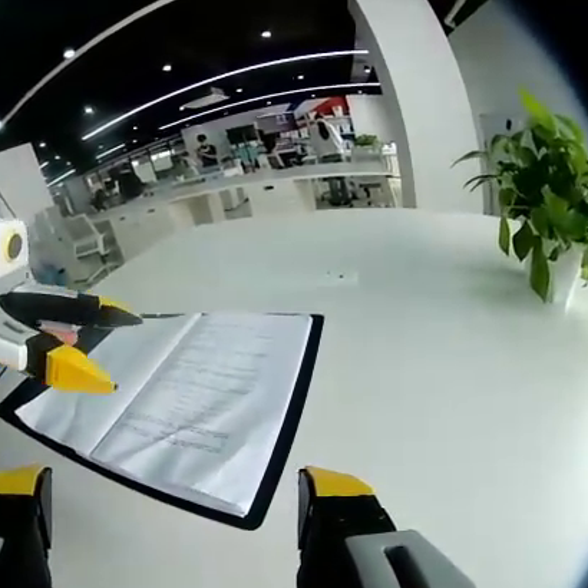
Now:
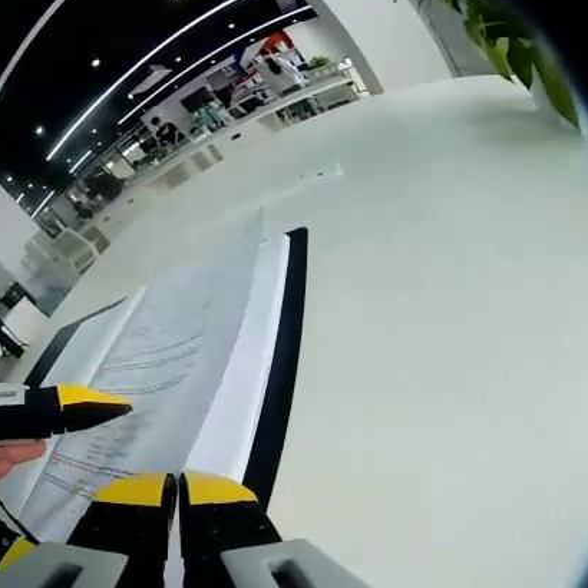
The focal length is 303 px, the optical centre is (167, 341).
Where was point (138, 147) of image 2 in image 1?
[168, 156]
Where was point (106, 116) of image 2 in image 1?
[153, 119]
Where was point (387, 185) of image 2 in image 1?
[383, 306]
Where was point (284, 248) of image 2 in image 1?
[308, 327]
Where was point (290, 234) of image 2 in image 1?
[312, 316]
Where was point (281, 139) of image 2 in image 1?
[312, 222]
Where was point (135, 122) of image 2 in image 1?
[174, 132]
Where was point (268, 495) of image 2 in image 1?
[290, 450]
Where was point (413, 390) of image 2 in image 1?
[362, 419]
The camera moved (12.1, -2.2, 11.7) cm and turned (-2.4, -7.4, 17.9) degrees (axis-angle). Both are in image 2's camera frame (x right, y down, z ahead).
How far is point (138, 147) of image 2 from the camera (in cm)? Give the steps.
Match in image 1: (168, 156)
Lens distortion: too large to triangulate
Depth ≈ 449.8 cm
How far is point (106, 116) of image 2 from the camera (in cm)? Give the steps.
Match in image 1: (153, 119)
Lens distortion: too large to triangulate
Depth ≈ 417.8 cm
